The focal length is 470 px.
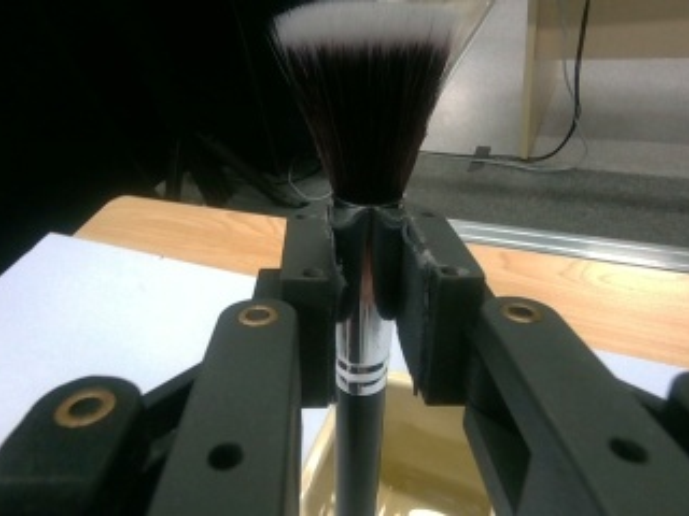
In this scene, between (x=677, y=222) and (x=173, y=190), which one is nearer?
(x=677, y=222)

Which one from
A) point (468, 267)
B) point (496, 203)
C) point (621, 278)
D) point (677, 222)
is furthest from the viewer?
point (496, 203)

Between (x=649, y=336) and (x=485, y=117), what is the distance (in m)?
1.55

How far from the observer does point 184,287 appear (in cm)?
45.4

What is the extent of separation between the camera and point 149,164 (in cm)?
137.5

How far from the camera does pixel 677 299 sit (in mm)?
349

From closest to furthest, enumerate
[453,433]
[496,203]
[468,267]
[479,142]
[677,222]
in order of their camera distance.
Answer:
[468,267] → [453,433] → [677,222] → [496,203] → [479,142]

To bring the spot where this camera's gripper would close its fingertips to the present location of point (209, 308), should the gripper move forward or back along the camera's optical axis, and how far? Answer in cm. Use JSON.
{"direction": "forward", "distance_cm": 31.2}

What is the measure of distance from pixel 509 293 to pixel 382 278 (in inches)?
12.34

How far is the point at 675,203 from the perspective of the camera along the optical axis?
4.152ft

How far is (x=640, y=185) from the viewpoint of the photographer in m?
1.33

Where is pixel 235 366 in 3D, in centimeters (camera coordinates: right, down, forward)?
(-1.5, 1.5, 6.5)

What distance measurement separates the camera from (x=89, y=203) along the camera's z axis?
3.851 ft

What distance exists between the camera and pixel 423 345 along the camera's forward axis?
8.6 cm

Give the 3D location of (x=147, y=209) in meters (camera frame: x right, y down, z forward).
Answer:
(-0.258, -0.063, 0.602)

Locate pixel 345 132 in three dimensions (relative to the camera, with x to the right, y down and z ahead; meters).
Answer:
(0.000, -0.025, 0.092)

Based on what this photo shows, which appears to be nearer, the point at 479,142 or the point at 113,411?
the point at 113,411

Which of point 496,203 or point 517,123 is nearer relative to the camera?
point 496,203

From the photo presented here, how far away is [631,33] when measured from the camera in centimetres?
115.9

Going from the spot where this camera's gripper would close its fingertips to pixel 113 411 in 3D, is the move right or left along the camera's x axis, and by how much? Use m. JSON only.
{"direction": "left", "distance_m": 0.035}

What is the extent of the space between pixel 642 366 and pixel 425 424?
0.16 meters

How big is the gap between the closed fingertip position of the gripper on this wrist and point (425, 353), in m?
0.03

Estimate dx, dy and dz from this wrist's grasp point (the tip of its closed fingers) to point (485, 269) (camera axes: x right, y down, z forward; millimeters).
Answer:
(117, 2, 296)

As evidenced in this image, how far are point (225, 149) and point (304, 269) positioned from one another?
1562mm

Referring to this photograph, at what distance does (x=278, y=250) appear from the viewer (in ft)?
1.60

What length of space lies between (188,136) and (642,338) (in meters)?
1.41

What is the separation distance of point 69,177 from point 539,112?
1.38 m
